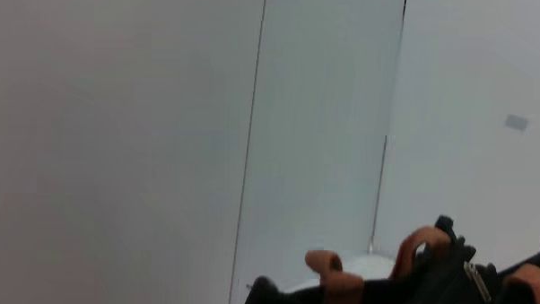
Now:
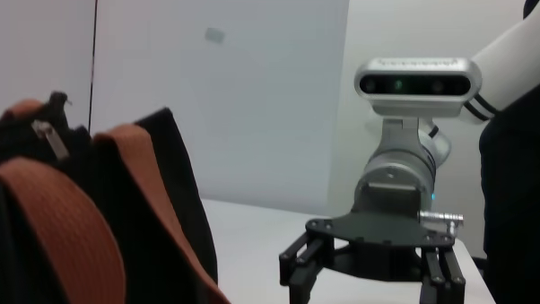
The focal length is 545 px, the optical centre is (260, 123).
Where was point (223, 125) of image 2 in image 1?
out of view
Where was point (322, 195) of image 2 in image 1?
out of view
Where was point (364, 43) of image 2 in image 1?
out of view
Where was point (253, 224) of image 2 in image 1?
out of view
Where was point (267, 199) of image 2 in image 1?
out of view
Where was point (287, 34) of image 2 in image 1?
out of view
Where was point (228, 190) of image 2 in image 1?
out of view
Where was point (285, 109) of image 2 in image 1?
out of view
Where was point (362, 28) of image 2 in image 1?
out of view
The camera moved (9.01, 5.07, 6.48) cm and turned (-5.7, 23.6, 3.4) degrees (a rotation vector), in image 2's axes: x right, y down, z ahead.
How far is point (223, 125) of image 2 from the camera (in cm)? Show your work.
In image 1: out of view, so can't triangulate
Depth by eye ≈ 39.0 cm
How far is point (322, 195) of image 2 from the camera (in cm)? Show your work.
In image 1: out of view, so can't triangulate
Depth by eye ≈ 37.8 cm
